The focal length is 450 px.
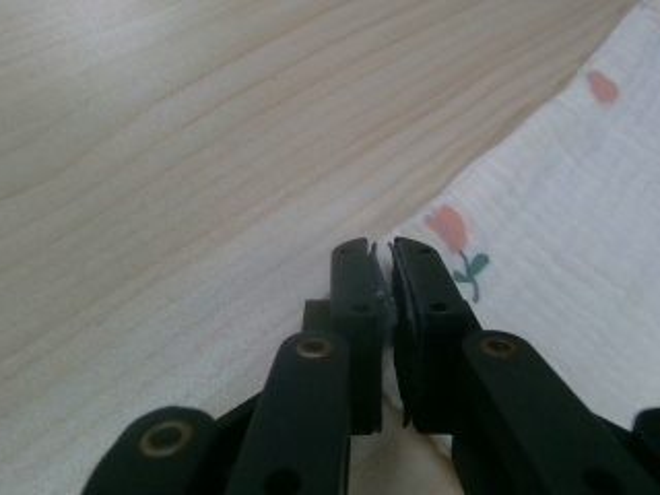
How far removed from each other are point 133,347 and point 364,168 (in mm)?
78

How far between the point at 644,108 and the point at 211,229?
0.169m

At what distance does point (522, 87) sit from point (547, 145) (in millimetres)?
26

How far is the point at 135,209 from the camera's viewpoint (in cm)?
11.5

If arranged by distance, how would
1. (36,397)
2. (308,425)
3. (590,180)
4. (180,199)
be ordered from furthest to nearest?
(590,180), (180,199), (36,397), (308,425)

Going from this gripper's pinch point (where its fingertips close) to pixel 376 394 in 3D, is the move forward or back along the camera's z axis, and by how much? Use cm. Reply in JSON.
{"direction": "back", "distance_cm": 3.7}

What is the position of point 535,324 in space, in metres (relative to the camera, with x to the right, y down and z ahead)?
(0.056, 0.021, 0.121)

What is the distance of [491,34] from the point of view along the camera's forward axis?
17.2cm

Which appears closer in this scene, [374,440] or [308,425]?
[308,425]

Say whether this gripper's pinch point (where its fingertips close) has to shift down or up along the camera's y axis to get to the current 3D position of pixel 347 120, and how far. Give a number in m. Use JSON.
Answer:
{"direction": "up", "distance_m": 0.047}

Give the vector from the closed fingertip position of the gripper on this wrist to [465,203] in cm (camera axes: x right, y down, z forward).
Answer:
(2.9, -2.1, 2.1)

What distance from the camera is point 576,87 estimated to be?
0.167 meters

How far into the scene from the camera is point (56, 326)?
100 millimetres

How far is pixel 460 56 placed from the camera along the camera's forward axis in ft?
0.535

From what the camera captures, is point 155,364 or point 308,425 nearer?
point 308,425

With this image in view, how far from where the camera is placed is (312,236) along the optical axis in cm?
12.1

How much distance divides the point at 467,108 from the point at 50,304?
0.135 metres

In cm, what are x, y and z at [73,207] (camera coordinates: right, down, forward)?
(-6.4, -1.0, 11.2)

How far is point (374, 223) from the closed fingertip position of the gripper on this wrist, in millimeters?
19

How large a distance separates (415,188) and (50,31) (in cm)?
11.8

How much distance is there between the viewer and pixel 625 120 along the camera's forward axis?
165 millimetres

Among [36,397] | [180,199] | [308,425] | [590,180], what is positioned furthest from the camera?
[590,180]

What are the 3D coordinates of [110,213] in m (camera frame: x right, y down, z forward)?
(-0.055, -0.009, 0.113)

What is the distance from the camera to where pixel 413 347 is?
0.257 feet

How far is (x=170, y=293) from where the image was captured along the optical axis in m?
0.108

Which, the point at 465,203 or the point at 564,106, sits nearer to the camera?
the point at 465,203
